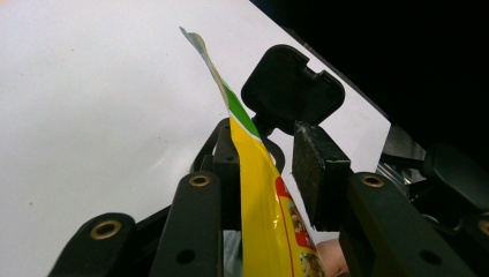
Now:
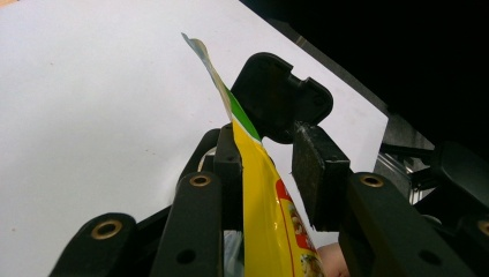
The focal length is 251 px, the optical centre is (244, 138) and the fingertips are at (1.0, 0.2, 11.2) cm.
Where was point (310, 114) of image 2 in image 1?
[321, 107]
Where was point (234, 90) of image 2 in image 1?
[250, 81]
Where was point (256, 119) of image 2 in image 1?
[267, 111]
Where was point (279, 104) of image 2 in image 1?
[293, 96]
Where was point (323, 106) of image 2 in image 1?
[335, 99]
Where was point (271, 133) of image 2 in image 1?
[283, 125]
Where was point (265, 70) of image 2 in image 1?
[282, 62]
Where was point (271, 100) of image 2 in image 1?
[285, 92]
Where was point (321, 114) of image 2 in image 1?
[332, 107]
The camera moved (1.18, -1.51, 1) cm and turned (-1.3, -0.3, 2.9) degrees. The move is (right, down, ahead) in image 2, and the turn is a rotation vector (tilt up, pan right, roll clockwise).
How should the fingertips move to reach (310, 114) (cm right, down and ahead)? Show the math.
In image 1: (321, 107)
Lens distortion: small
With the camera's turn undone = (321, 107) rotated by (1.3, 0.3, -2.9) degrees = (321, 97)
Disparity in y = 97 - 114 = -17 px
Pixels from centre = 97 - 138 = -41 px
Depth = (focal length * move down - pixels from centre * move ahead) / disparity = (251 * (-1.51) - (-41) * 1) / (-17) = (-379.01 - (-41)) / (-17) = -338.01 / (-17) = 19.9 cm
Right of the camera = (x - centre x) * depth / focal length = (310 - 244) * 19.9 / 251 = 5.2 cm
Down from the camera = (y - centre y) * depth / focal length = (114 - 138) * 19.9 / 251 = -1.9 cm
Offset = (right, down, depth) - fingertips = (5.2, -1.9, 19.9) - (1.0, 0.2, 11.2) = (4.2, -2.1, 8.7) cm
Between the fingers? no
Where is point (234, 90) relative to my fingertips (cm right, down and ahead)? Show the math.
In image 1: (250, 81)
Lens distortion: small
With the camera's turn undone = (250, 81) rotated by (1.3, 0.3, -2.9) degrees = (248, 75)
Disparity in y = 75 - 90 = -15 px
Pixels from centre = 75 - 138 = -63 px
Depth = (focal length * move down - pixels from centre * move ahead) / disparity = (251 * (-1.51) - (-63) * 1) / (-15) = (-379.01 - (-63)) / (-15) = -316.01 / (-15) = 21.1 cm
Right of the camera = (x - centre x) * depth / focal length = (234 - 244) * 21.1 / 251 = -0.8 cm
Down from the camera = (y - centre y) * depth / focal length = (90 - 138) * 21.1 / 251 = -4.0 cm
Offset = (right, down, depth) - fingertips = (-0.8, -4.0, 21.1) - (1.0, 0.2, 11.2) = (-1.8, -4.2, 9.9) cm
Between the fingers? no
